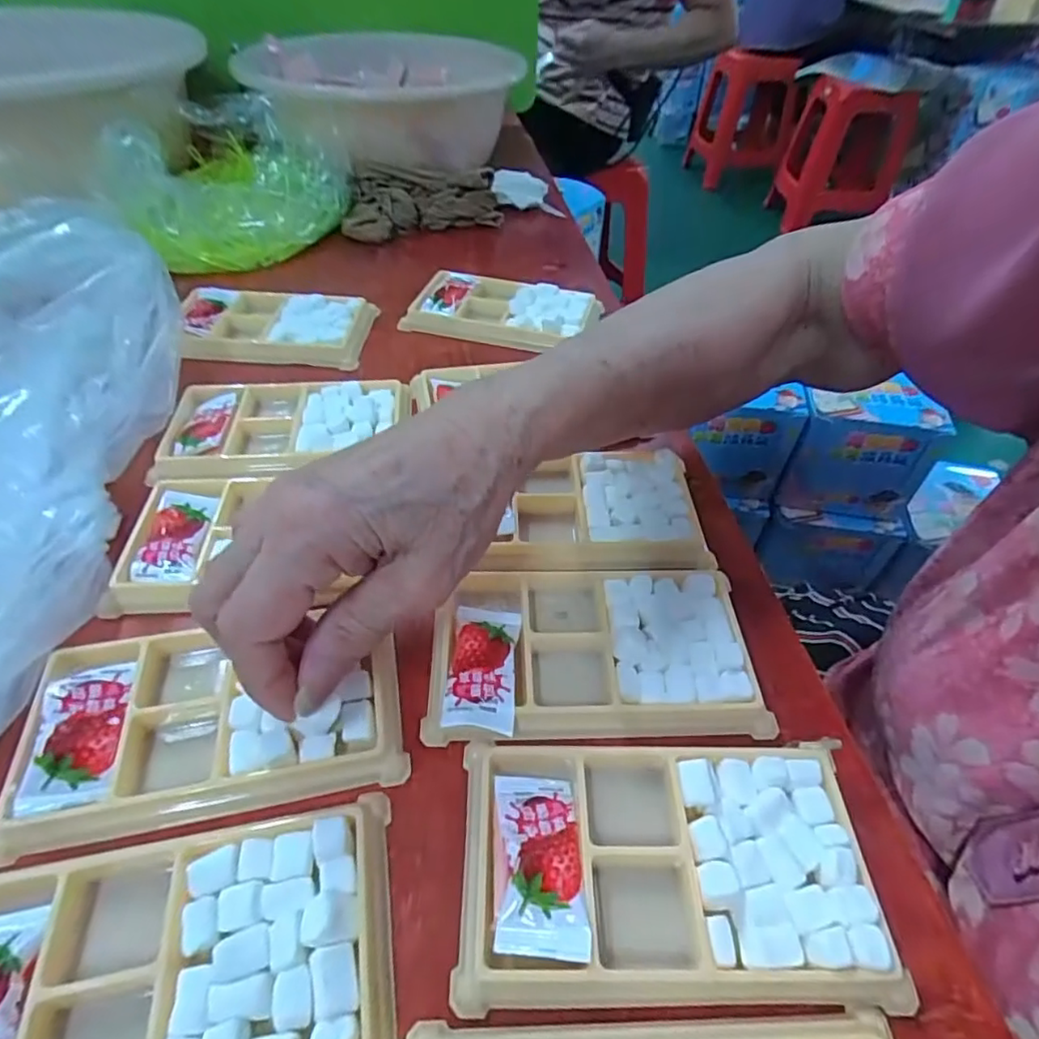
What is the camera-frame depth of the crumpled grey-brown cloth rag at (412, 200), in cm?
54.5
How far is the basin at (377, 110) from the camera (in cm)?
62.7
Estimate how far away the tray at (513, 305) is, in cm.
44.3
